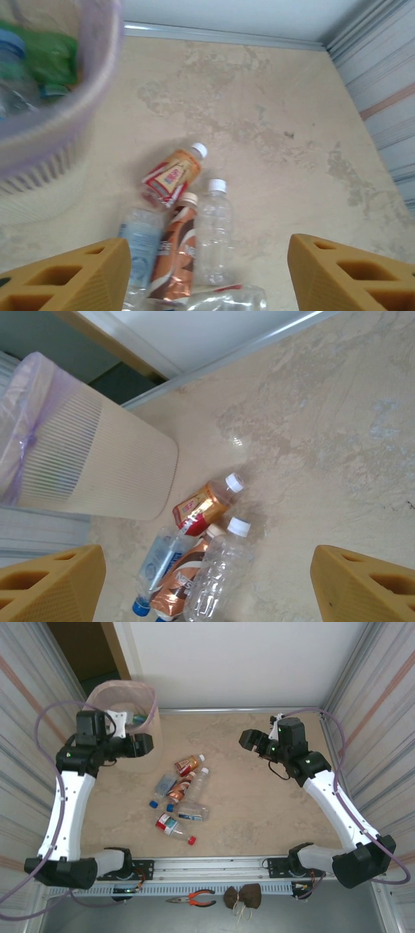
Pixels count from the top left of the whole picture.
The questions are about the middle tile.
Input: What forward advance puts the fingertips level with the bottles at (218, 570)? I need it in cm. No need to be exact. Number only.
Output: 19
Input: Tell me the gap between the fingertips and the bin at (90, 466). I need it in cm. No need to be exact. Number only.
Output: 37
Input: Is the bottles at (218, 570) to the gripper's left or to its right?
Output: right
